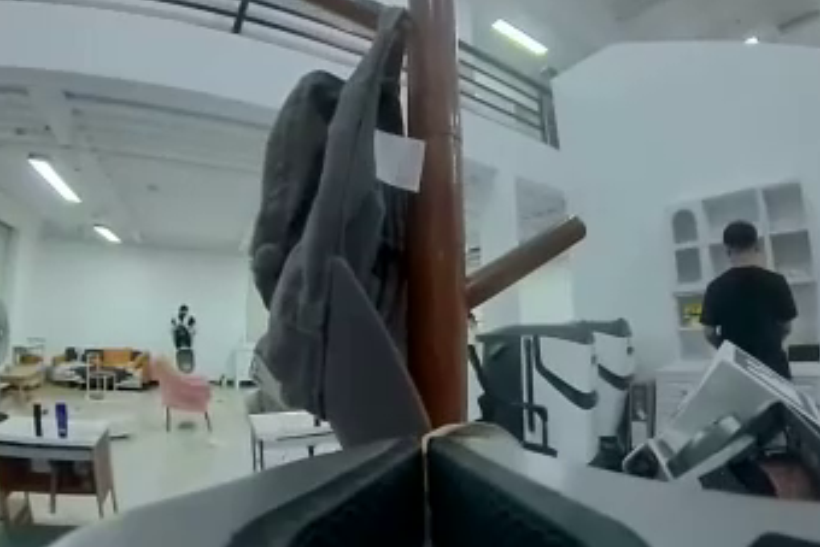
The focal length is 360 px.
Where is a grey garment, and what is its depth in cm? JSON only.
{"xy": [326, 206], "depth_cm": 14.4}
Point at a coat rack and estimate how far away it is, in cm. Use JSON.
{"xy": [444, 297], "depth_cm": 18.3}
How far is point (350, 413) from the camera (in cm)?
13.5
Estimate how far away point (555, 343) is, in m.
2.057
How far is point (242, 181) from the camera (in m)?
3.453
